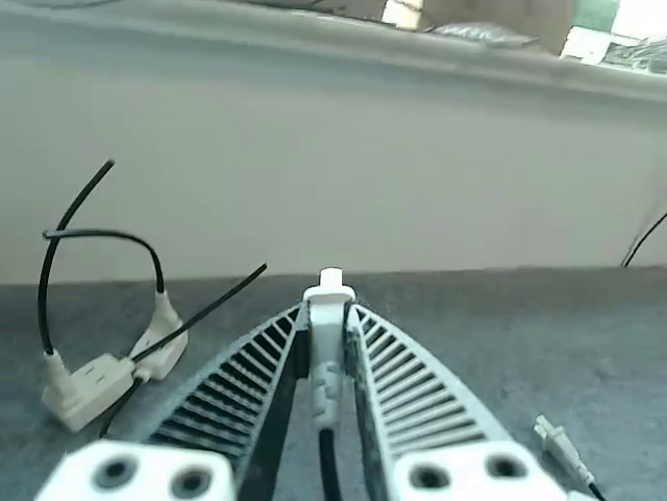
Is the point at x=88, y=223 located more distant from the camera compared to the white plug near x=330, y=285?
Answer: yes
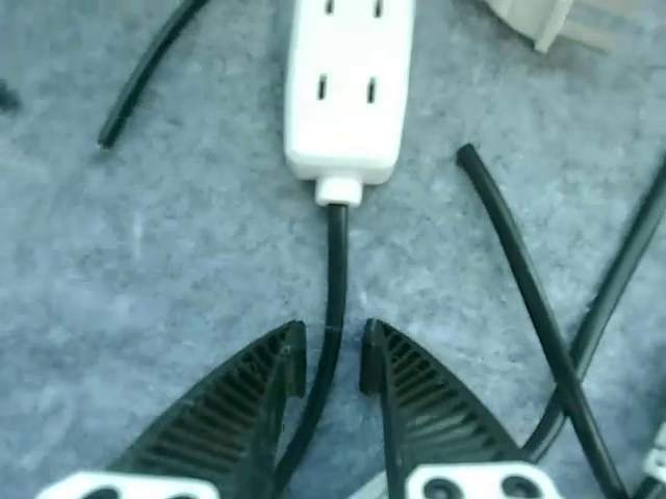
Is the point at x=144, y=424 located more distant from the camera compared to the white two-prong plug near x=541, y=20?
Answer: no
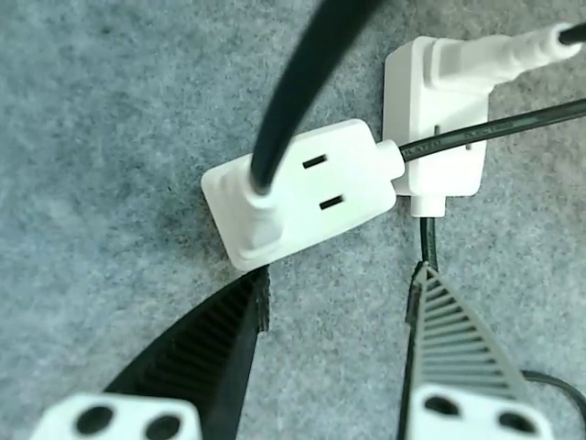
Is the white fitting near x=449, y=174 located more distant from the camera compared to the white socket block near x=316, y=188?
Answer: yes
